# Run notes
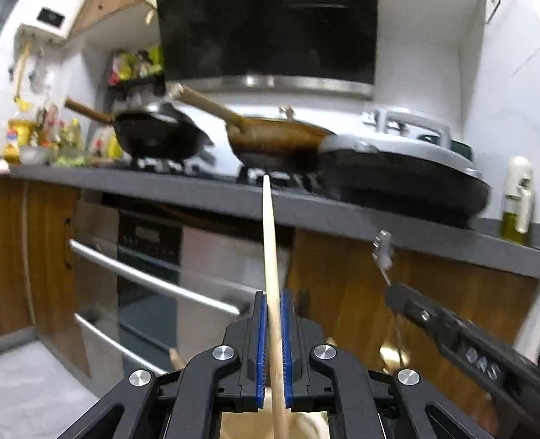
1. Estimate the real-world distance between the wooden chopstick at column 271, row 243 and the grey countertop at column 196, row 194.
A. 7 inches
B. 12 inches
B
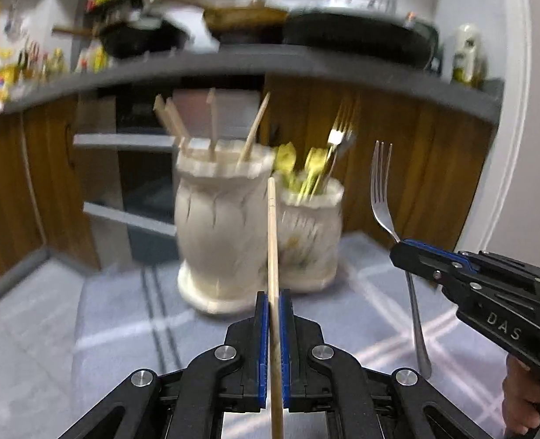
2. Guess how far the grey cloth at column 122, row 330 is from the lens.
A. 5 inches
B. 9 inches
B
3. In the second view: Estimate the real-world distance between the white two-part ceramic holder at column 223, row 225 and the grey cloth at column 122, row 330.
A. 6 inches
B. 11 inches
A
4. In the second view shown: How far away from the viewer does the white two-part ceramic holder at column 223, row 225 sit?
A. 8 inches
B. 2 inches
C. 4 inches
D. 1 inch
A
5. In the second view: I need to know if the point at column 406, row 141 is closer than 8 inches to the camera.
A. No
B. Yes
A
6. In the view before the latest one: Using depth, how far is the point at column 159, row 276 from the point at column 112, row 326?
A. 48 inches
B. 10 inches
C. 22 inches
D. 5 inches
B
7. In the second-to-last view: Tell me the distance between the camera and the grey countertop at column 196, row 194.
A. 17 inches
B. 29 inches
A
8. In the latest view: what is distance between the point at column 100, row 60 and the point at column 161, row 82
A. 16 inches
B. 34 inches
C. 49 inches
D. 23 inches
B
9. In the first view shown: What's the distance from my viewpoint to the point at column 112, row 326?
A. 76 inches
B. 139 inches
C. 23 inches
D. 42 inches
C
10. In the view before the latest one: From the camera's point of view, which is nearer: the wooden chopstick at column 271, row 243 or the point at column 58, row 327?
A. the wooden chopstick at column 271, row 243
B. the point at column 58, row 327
A
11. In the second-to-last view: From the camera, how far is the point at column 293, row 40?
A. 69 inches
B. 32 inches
B
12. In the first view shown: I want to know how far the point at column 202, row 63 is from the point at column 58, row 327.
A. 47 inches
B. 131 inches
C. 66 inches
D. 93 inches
A
